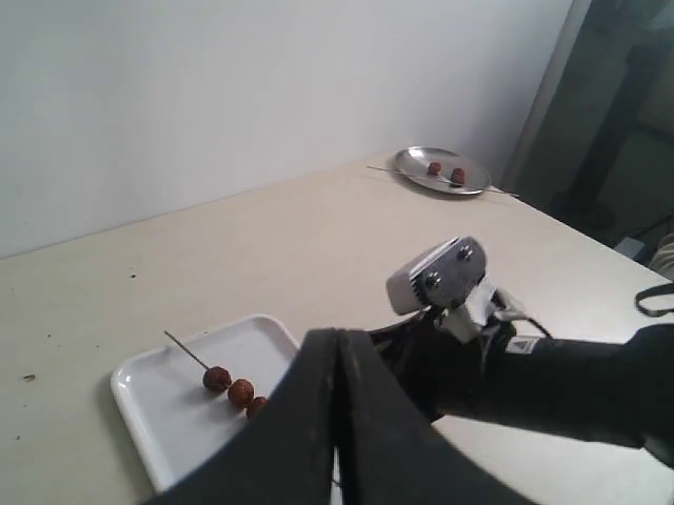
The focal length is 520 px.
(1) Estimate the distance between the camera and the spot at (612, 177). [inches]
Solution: 88.8
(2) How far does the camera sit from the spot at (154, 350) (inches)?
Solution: 21.9
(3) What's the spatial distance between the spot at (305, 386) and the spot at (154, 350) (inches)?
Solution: 20.2
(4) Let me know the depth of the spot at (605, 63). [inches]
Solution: 81.1
